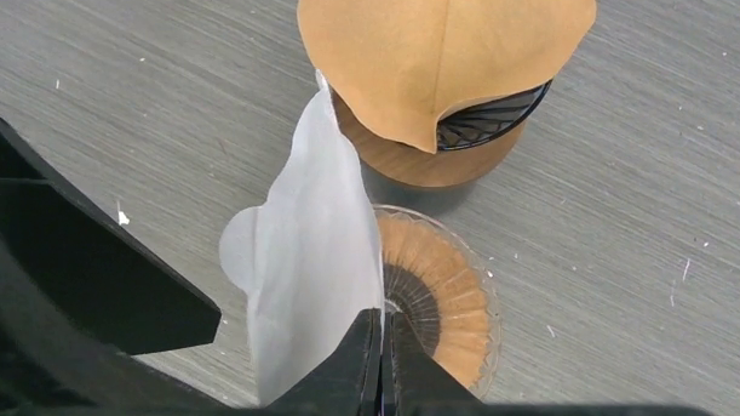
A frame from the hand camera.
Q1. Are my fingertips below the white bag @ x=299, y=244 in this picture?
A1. yes

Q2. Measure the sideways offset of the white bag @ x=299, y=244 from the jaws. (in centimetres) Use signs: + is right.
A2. -2

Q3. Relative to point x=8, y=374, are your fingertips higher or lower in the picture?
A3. higher

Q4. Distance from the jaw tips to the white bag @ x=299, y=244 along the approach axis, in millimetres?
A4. 20

